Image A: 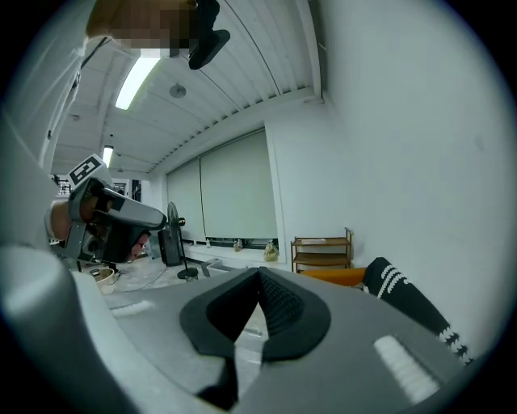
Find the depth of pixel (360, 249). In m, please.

1.1 m

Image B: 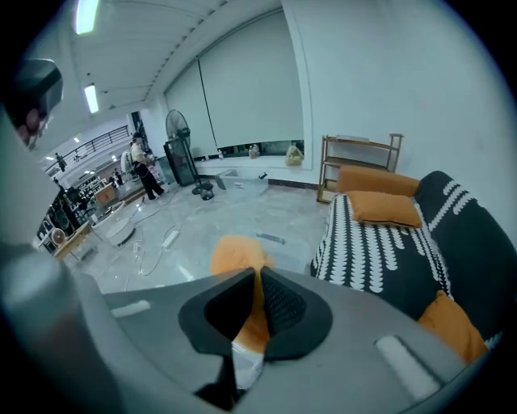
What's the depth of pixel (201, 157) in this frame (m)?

2.8 m

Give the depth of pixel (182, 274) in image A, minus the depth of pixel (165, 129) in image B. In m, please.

-0.6 m

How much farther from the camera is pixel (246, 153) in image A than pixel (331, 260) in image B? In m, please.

1.7 m

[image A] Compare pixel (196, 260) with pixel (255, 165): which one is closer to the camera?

Pixel (255, 165)

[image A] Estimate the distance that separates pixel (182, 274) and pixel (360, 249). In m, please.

2.8 m

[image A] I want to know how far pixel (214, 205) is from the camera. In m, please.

2.5 m

